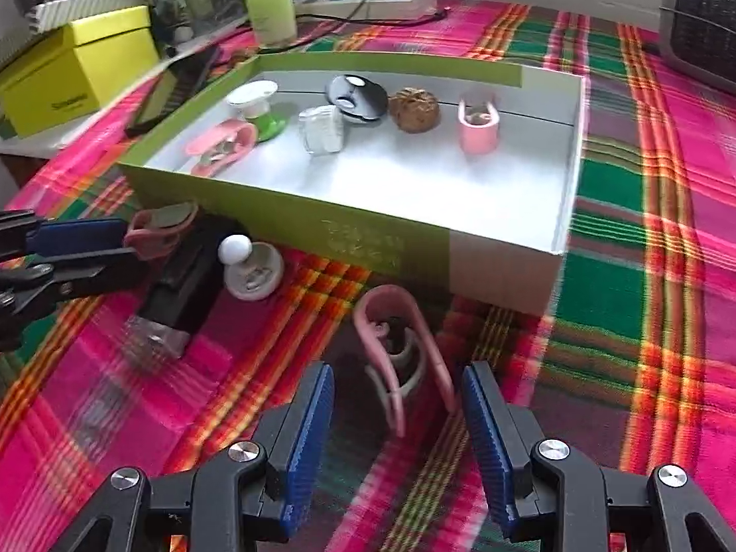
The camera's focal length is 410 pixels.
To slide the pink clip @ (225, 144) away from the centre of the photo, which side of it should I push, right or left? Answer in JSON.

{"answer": "right"}

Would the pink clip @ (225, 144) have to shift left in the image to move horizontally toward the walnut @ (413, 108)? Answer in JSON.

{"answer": "no"}

